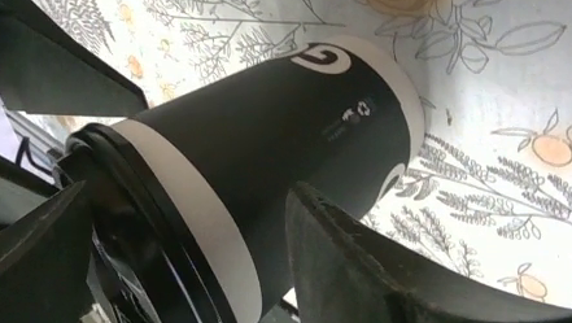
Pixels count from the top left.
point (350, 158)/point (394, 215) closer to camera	point (350, 158)
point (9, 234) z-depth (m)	0.098
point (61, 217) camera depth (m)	0.109
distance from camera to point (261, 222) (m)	0.153
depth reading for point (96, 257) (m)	0.166
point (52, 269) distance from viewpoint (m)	0.102
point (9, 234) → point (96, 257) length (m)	0.070
